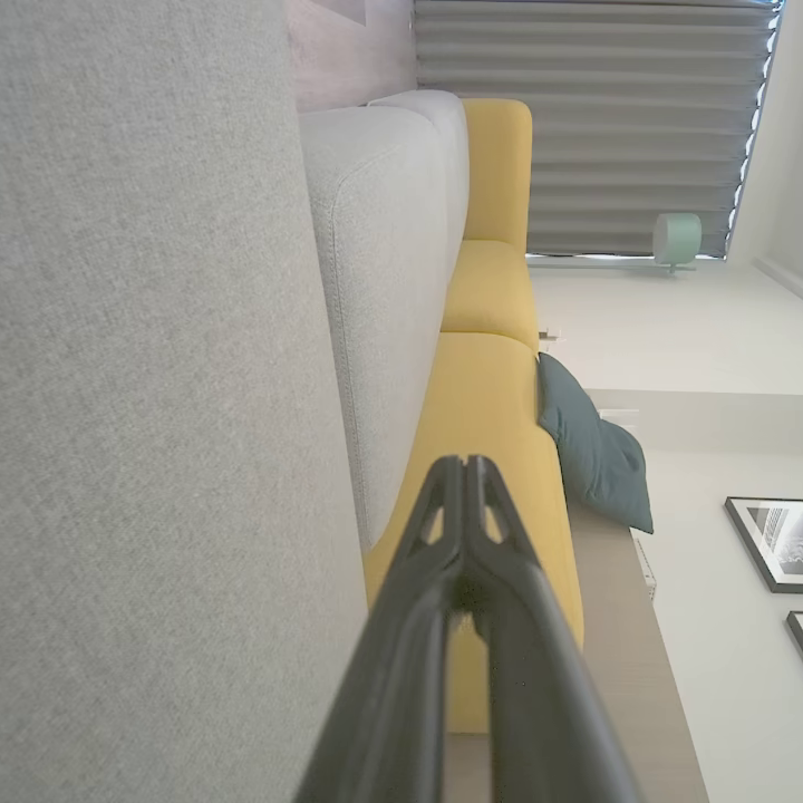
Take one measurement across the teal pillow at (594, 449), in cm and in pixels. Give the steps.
Actual span ≈ 46.7 cm
Opposite edges: (563, 366), (624, 527)
Span in pixels = √((624 − 563)² + (527 − 366)²) = 172 px
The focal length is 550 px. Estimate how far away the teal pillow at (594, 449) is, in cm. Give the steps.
Distance = focal length × actual span ÷ span in pixels = 550 × 46.7 ÷ 172 = 149.3 cm
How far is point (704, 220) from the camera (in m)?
3.562
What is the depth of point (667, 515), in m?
1.887
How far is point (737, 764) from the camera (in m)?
1.178
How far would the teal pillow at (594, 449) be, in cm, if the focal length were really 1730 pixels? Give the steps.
Distance = focal length × actual span ÷ span in pixels = 1730 × 46.7 ÷ 172 = 469.7 cm
